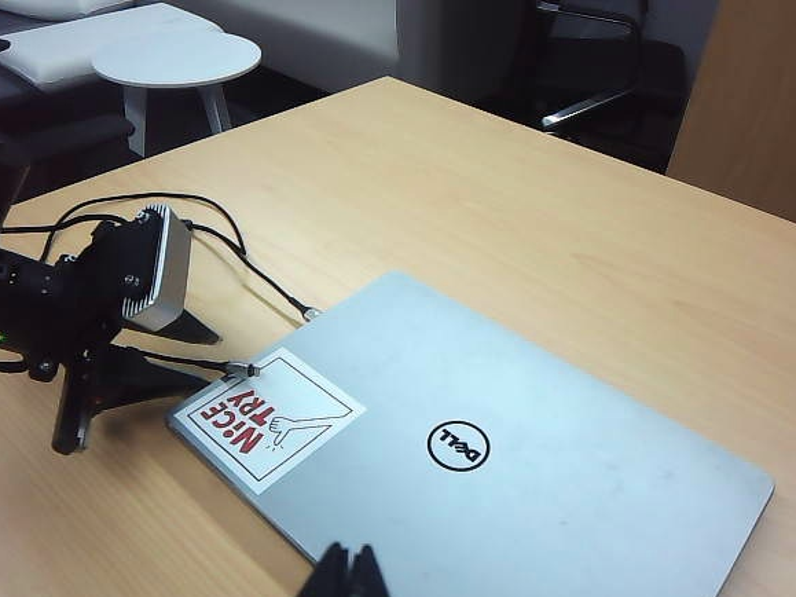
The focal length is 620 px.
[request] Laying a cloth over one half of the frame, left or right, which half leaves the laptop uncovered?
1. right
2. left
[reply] 2.
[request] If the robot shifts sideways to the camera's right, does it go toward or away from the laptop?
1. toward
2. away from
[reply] 1.
